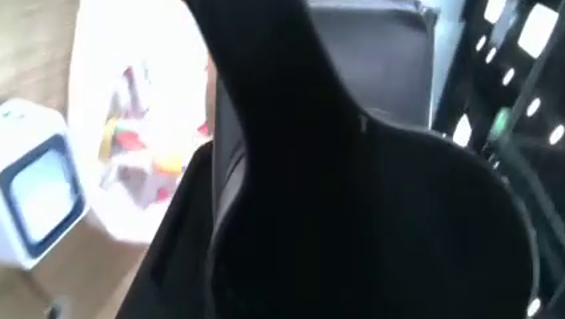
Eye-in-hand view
Prompt: what is distance between pixel column 119, row 132 and the scanner near column 16, row 198
Response: Best guess: 227mm.

Prompt: State how much farther from the camera pixel column 164, row 3 is than pixel column 92, row 120.
Response: Pixel column 164, row 3 sits 70mm further back.

Prompt: From where the camera sits, does pixel column 81, row 15 lie nearer than the scanner near column 16, row 198? Answer yes or no.
Response: No.

Prompt: Nearer to camera: pixel column 119, row 132, or pixel column 132, row 16?
Response: Going with pixel column 132, row 16.

Prompt: Find the distance between pixel column 21, row 284 and pixel column 81, row 15.
Response: I get 285mm.

Prompt: For this image, is the camera closer to pixel column 21, row 284 or not, when compared with pixel column 169, row 91? Answer yes or no.
Response: Yes.

